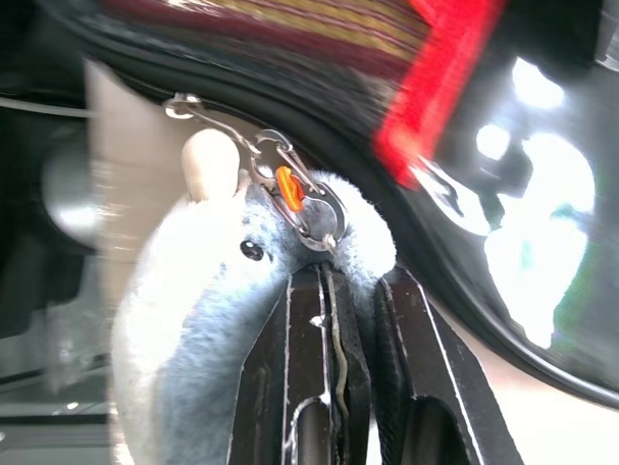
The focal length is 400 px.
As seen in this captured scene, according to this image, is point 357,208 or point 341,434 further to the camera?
point 357,208

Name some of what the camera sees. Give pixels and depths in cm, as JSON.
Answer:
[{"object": "fuzzy grey-blue ball charm", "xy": [198, 312], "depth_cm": 8.3}]

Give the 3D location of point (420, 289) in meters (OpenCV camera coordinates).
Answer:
(0.022, 0.011, 0.080)

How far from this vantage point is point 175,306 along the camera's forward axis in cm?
8.4

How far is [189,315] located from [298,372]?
3.3 centimetres

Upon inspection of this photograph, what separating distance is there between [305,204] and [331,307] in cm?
2.8

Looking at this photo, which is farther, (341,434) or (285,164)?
(285,164)

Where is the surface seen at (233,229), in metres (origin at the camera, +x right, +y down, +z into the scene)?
(-0.017, -0.001, 0.089)

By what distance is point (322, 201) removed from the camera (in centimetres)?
9.4

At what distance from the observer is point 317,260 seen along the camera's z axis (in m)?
0.091

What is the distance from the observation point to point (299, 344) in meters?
0.065

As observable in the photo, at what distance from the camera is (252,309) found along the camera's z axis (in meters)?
0.086

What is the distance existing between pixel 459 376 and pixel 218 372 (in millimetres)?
46

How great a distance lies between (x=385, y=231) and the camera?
0.092 meters

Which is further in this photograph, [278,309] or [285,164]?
[285,164]

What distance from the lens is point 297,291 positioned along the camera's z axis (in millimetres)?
78

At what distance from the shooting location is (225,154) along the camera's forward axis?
9.6 centimetres
